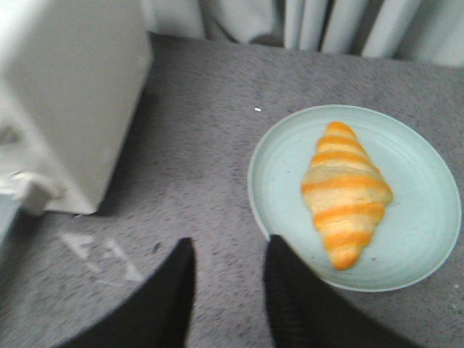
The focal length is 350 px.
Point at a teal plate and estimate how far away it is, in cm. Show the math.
Pixel: (415, 238)
Endpoints: (268, 131), (443, 261)
Apparent span = sqrt((443 - 268)^2 + (261 - 131)^2) = 218 px
True span: about 20.4 cm
Depth = focal length * true span / apparent span = 350 * 20.4 / 218 = 32.8 cm
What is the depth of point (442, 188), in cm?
36.1
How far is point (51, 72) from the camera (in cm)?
22.7
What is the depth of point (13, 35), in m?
0.197
